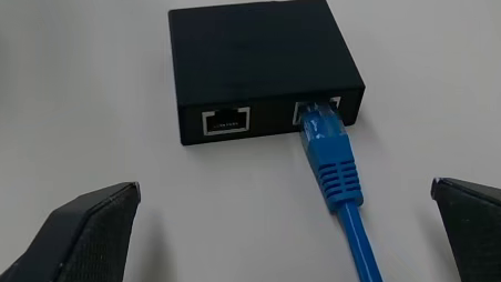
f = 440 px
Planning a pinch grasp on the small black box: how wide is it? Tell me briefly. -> From the image, the width of the small black box is estimated at 2.1 inches.
